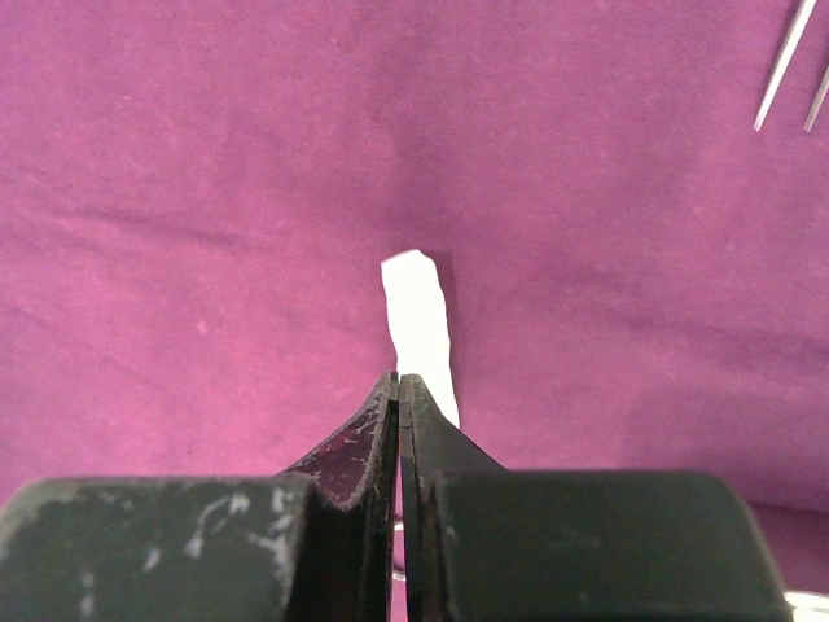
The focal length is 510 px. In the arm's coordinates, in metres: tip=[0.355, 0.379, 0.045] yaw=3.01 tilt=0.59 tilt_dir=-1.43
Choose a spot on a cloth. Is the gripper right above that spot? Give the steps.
Cloth: pixel (216, 162)
Going straight down, the gripper lands at: (414, 355)
Error right in the picture ~ -0.063 m
Error up in the picture ~ 0.062 m
Picture right, in the arm's axes = (cos(yaw), sin(yaw)) = (cos(3.01), sin(3.01)) = (-0.991, 0.131)
Picture up, in the arm's axes = (-sin(yaw), cos(yaw)) = (-0.131, -0.991)
Move = error right * picture right + error up * picture up = -0.063 * (-0.991, 0.131) + 0.062 * (-0.131, -0.991) = (0.054, -0.070) m
Goal = tip + move = (0.355, 0.379) + (0.054, -0.070) = (0.409, 0.309) m
Distance to move = sqrt(0.054**2 + (-0.070)**2) = 0.088 m
Lined up (within 0.02 m)? 0.088 >= 0.02, so no
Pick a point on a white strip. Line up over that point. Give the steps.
White strip: pixel (416, 305)
Going straight down, the gripper lands at: (414, 355)
Error right in the picture ~ 0.001 m
Error up in the picture ~ 0.018 m
Picture right, in the arm's axes = (cos(yaw), sin(yaw)) = (cos(3.01), sin(3.01)) = (-0.991, 0.131)
Picture up, in the arm's axes = (-sin(yaw), cos(yaw)) = (-0.131, -0.991)
Move = error right * picture right + error up * picture up = 0.001 * (-0.991, 0.131) + 0.018 * (-0.131, -0.991) = (-0.003, -0.018) m
Goal = tip + move = (0.355, 0.379) + (-0.003, -0.018) = (0.352, 0.361) m
Distance to move = sqrt((-0.003)**2 + (-0.018)**2) = 0.018 m
Lined up already (within 0.02 m)? 0.018 < 0.02, so yes
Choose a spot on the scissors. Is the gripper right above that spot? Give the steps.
Scissors: pixel (779, 78)
Going straight down, the gripper lands at: (414, 355)
Error right in the picture ~ 0.093 m
Error up in the picture ~ 0.085 m
Picture right, in the arm's axes = (cos(yaw), sin(yaw)) = (cos(3.01), sin(3.01)) = (-0.991, 0.131)
Picture up, in the arm's axes = (-sin(yaw), cos(yaw)) = (-0.131, -0.991)
Move = error right * picture right + error up * picture up = 0.093 * (-0.991, 0.131) + 0.085 * (-0.131, -0.991) = (-0.103, -0.072) m
Goal = tip + move = (0.355, 0.379) + (-0.103, -0.072) = (0.252, 0.307) m
Distance to move = sqrt((-0.103)**2 + (-0.072)**2) = 0.126 m
Lined up (within 0.02 m)? 0.126 >= 0.02, so no
